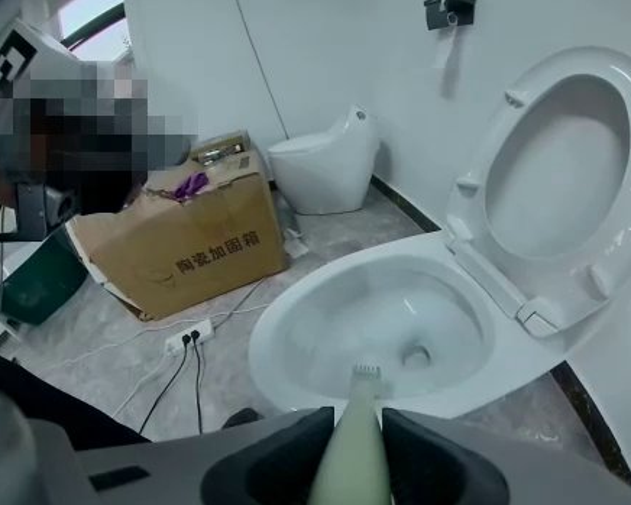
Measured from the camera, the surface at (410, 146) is 46.2 in away.
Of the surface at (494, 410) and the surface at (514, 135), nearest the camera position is the surface at (514, 135).
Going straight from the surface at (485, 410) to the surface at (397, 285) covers 19.3 in.
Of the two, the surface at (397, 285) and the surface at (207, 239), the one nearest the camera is the surface at (397, 285).
